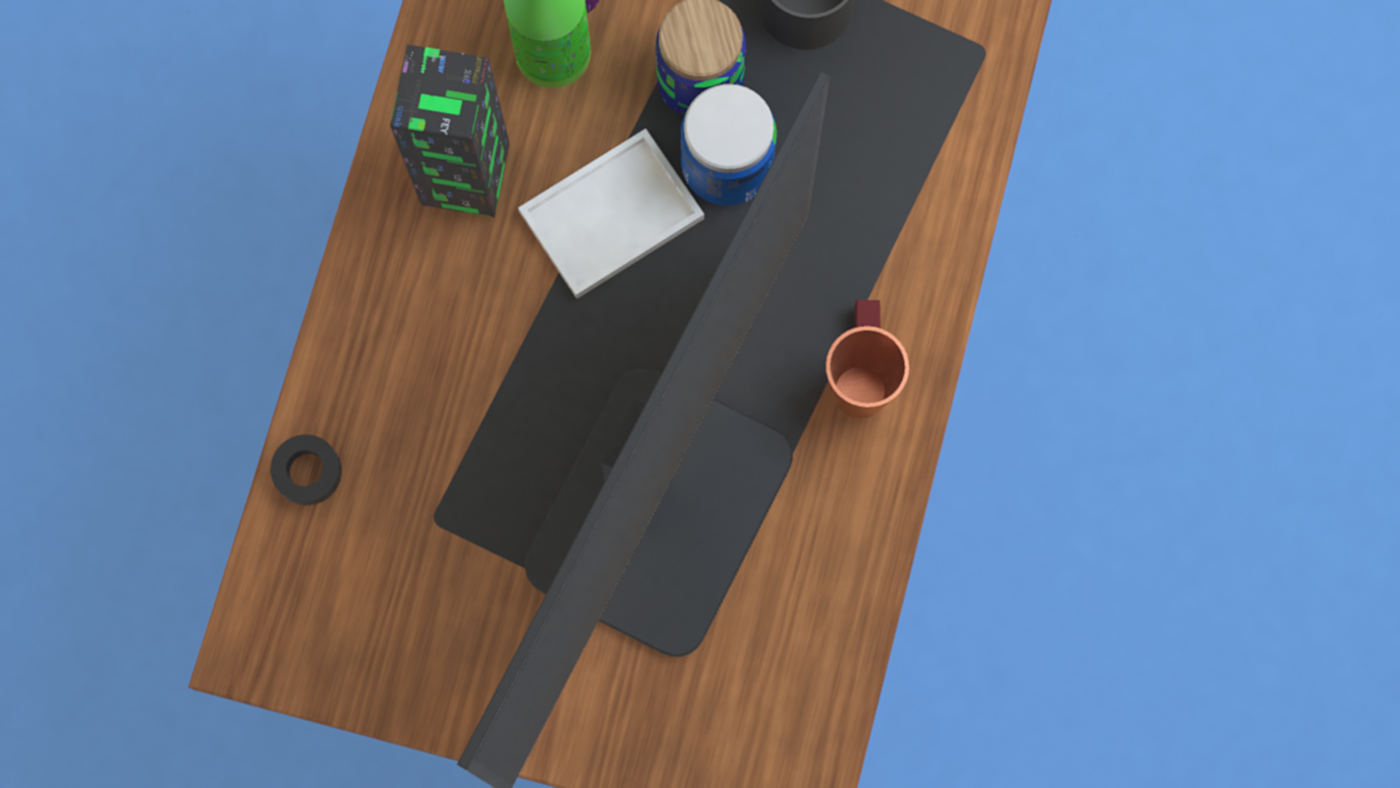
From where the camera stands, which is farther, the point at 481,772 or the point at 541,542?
the point at 541,542

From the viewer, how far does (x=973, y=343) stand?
283.4 centimetres

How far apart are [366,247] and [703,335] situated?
511 mm

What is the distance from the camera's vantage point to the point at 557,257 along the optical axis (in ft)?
6.76

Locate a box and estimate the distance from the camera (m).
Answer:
(451, 130), 1.874 m

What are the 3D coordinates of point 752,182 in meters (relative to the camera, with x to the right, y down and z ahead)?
(0.046, -0.186, 2.034)

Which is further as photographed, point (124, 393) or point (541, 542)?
point (124, 393)

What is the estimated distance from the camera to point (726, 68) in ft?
6.57

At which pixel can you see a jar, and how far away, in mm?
[727, 144], 1991 mm

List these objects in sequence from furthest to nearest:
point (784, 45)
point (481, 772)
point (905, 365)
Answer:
1. point (784, 45)
2. point (905, 365)
3. point (481, 772)

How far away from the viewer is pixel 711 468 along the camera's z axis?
202.3 cm

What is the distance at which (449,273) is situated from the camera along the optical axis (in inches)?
81.58

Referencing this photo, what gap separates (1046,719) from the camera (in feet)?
8.97

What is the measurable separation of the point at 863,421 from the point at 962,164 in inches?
10.05

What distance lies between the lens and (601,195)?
2085 mm

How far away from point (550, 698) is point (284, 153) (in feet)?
4.07

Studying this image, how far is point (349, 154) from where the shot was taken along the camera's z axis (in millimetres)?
2888

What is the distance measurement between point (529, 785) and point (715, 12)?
108.2 cm

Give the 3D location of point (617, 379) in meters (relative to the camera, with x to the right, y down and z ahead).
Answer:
(-0.073, -0.013, 2.051)
